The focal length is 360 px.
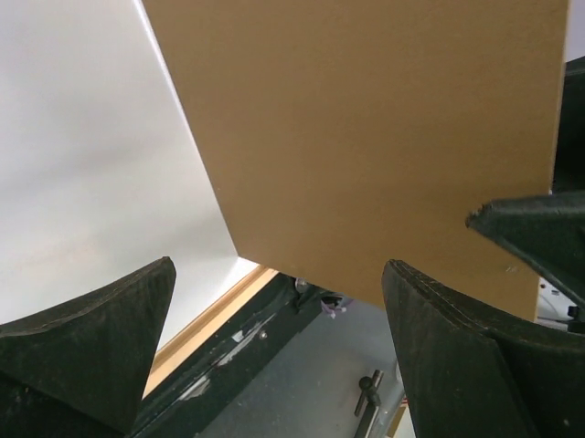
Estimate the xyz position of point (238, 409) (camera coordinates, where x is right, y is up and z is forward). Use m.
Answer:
(-0.073, -0.238, 0.454)

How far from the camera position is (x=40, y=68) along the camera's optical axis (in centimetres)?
26.4

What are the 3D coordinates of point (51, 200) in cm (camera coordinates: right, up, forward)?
(-18.9, 1.8, 27.5)

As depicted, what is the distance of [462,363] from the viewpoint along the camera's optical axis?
3.22 inches

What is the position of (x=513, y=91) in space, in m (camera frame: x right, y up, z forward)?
(0.096, 0.058, 0.156)

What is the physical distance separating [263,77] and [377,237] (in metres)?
0.143

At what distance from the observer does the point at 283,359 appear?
523 millimetres

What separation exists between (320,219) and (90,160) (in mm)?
197

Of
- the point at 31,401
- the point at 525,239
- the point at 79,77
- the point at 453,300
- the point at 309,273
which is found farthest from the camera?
the point at 309,273

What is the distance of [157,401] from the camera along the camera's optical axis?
362 millimetres

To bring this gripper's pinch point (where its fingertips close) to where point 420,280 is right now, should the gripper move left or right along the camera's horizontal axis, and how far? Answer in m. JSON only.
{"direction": "right", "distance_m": 0.047}

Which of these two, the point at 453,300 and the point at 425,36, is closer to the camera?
the point at 453,300

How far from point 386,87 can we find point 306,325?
439 mm

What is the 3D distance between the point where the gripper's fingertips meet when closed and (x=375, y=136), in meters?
0.113

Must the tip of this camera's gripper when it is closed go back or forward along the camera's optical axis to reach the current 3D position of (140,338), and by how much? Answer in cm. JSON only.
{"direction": "back", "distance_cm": 3.6}

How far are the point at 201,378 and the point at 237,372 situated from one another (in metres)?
0.057

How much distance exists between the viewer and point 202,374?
406mm

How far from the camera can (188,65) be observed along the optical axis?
1.035ft

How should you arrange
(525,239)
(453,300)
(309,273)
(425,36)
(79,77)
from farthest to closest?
(309,273), (79,77), (425,36), (525,239), (453,300)

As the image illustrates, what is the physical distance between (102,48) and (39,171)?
4.55 inches

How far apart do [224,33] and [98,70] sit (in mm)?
117

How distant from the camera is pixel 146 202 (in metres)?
0.339

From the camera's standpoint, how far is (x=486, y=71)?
0.521 ft

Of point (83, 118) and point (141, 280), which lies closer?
point (141, 280)

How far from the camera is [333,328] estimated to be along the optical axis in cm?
62.9

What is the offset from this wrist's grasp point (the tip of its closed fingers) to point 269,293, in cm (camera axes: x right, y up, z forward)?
(-2.9, -7.7, 34.2)
